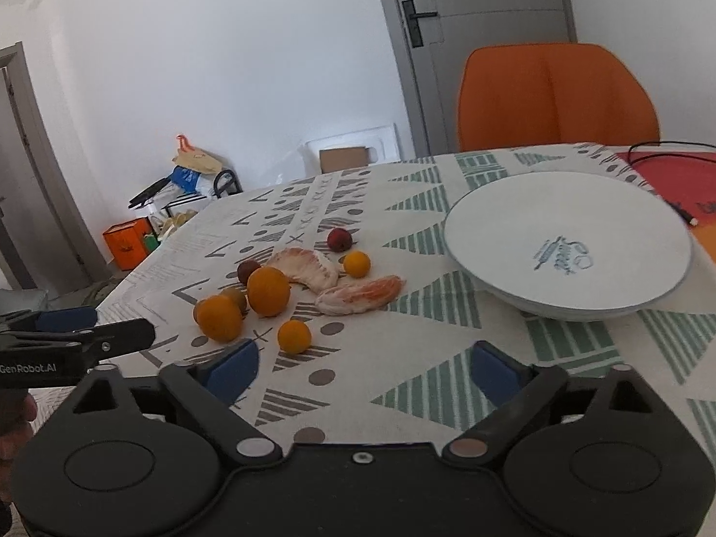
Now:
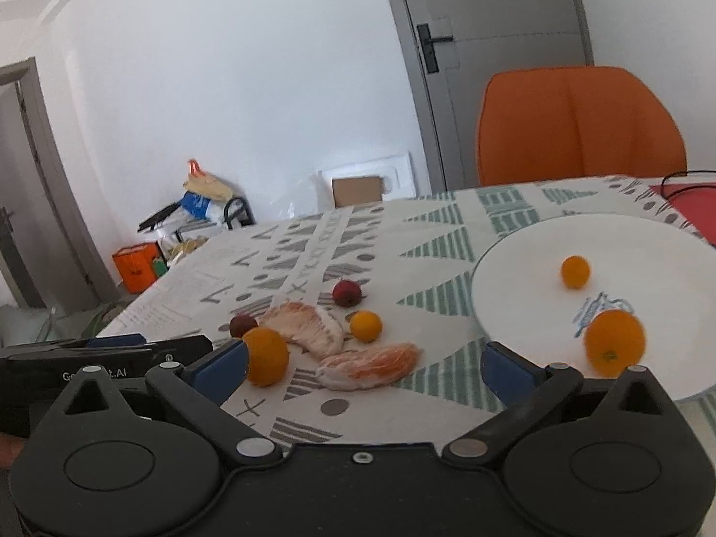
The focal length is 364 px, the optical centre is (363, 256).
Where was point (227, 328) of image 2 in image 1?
[234, 275]
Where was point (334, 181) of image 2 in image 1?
[322, 152]
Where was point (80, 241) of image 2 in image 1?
[71, 221]
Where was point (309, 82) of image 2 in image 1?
[296, 57]
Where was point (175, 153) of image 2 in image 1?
[163, 130]
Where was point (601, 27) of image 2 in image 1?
[584, 6]
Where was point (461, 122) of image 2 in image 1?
[445, 94]
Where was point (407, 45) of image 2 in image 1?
[393, 22]
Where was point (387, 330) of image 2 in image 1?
[376, 266]
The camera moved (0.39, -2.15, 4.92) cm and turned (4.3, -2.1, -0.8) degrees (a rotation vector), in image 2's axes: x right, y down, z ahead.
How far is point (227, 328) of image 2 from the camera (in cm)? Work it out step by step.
Same point in image 1: (234, 275)
Lens distortion: too large to triangulate
Depth by eye ≈ 31.9 cm
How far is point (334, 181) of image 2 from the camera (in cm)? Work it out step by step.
Same point in image 1: (322, 152)
Lens distortion: small
Corrected for the turn = (322, 152) rotated by (-4.3, 2.1, 0.8) degrees = (337, 181)
Disparity in x = 337 - 334 = 3 px, too small to triangulate
Depth by eye ≈ 173.2 cm
